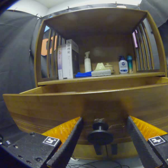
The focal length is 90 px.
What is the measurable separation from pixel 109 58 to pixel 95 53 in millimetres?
119

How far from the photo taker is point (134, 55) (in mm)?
559

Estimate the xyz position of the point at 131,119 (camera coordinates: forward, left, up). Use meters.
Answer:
(0.109, -0.066, -0.061)

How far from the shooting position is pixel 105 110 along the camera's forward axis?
0.420ft

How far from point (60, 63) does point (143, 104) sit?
1.673 feet

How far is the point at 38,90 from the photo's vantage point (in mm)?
320

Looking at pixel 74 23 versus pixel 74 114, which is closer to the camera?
pixel 74 114

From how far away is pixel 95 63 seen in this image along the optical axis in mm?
640

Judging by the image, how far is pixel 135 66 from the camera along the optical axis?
1.854ft

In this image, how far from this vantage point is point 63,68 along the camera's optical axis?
526mm

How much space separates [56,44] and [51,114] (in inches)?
20.76

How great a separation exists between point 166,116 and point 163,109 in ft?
0.098

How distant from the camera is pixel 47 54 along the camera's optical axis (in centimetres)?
44.1

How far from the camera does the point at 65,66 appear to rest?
1.705 ft

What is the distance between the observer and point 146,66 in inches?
16.01

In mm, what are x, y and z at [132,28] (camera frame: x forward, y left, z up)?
(448, -310, 453)

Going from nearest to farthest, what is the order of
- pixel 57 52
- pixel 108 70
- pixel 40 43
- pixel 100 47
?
pixel 108 70
pixel 40 43
pixel 57 52
pixel 100 47

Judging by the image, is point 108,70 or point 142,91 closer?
point 142,91

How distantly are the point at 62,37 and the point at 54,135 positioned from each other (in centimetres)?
72.3

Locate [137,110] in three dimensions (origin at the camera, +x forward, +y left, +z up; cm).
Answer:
(11.9, -8.2, -4.9)

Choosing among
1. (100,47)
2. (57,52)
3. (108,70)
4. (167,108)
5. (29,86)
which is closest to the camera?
(167,108)

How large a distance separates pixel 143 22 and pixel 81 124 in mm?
603
